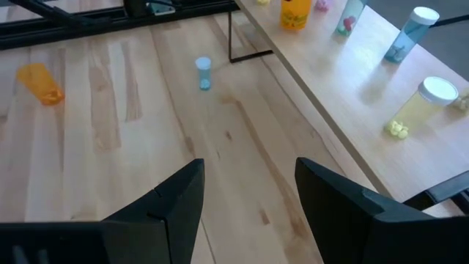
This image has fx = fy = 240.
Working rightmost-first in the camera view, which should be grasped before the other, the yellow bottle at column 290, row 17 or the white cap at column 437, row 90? the white cap
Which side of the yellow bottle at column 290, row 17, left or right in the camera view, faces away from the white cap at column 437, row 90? left
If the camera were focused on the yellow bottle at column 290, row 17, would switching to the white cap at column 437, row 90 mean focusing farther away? no
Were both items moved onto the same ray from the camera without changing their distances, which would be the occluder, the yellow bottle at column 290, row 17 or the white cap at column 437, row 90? the white cap
